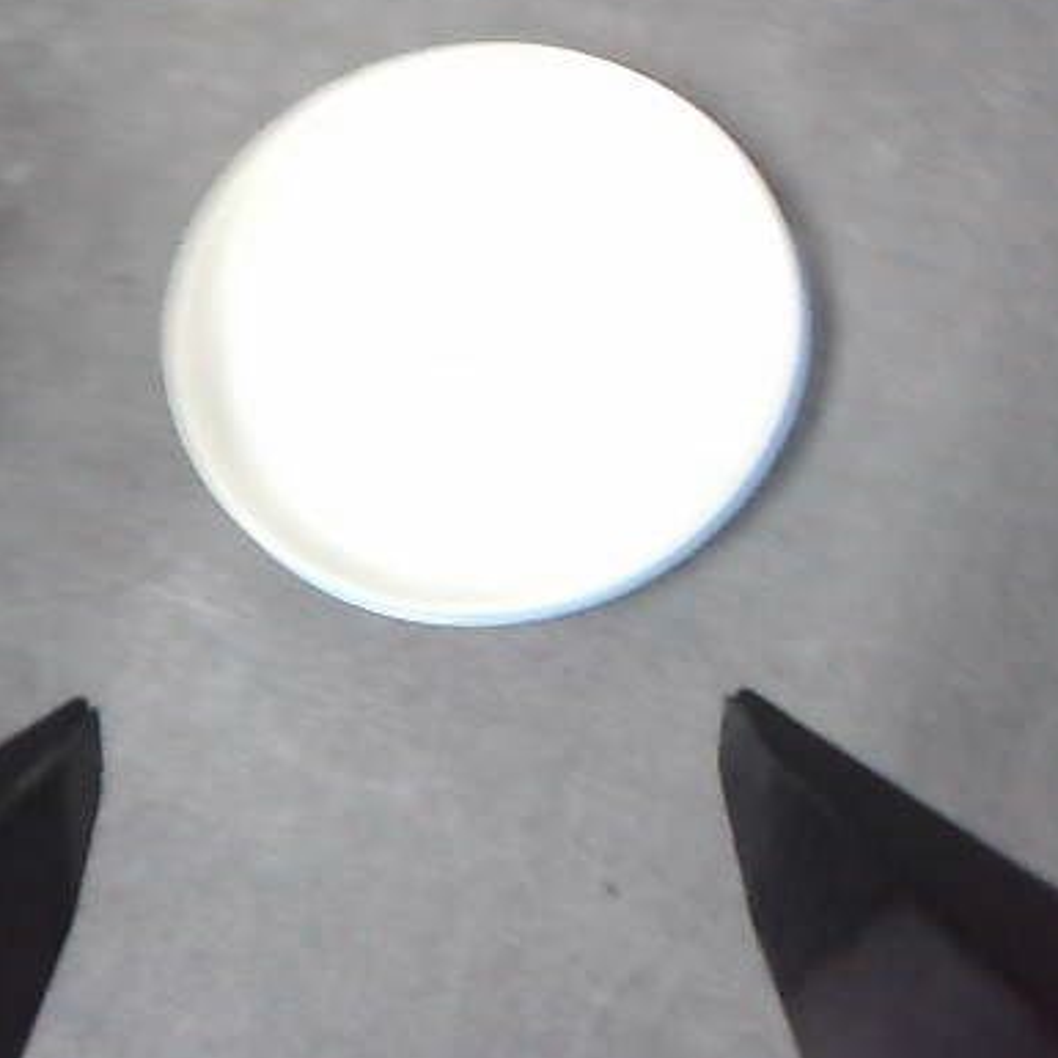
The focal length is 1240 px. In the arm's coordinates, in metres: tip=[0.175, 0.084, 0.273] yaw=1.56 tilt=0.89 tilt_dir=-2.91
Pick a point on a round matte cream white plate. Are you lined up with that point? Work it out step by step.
Round matte cream white plate: pixel (487, 317)
Spot straight below the gripper: (667, 967)
Gap right in the image ≈ -0.042 m
Gap up in the image ≈ 0.208 m
Image right, in the arm's axes = (cos(yaw), sin(yaw)) = (cos(1.56), sin(1.56)) = (0.011, 1.000)
Image up, in the arm's axes = (-sin(yaw), cos(yaw)) = (-1.000, 0.011)
Move = gap right · image right + gap up · image up = -0.042 · (0.011, 1.000) + 0.208 · (-1.000, 0.011) = (-0.208, -0.040) m
Target = tip + move = (0.175, 0.084) + (-0.208, -0.040) = (-0.033, 0.044) m
Length of the move = √((-0.208)² + (-0.040)²) = 0.212 m
Lined up (within 0.02 m)? 0.212 ≥ 0.02, so no
